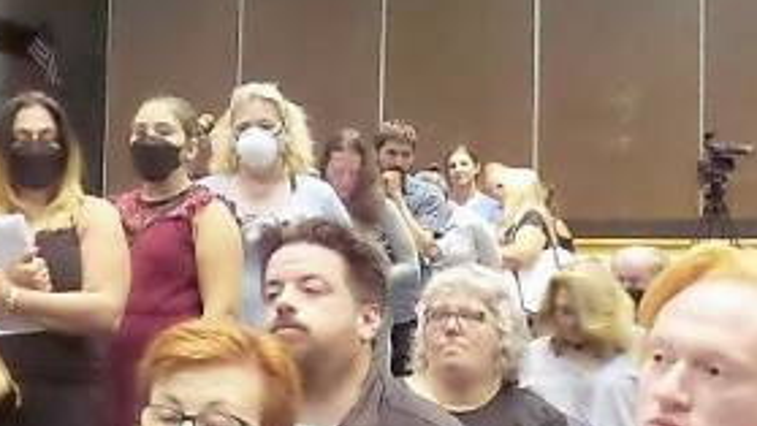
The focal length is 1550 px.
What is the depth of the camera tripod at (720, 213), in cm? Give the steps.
Endpoints: (717, 183), (717, 241)
Actual span ~ 32.0 cm
Apparent span = 241 - 183 = 58 px
Depth = focal length * actual span / apparent span = 1550 * 32.0 / 58 = 855.2 cm
